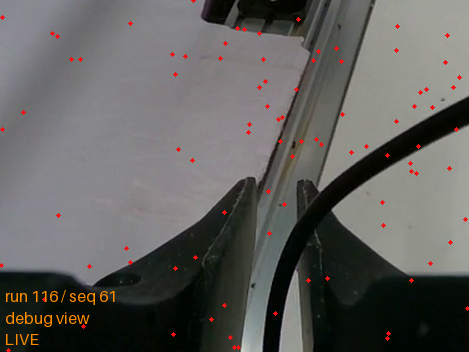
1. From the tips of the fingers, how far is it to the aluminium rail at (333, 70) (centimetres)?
29
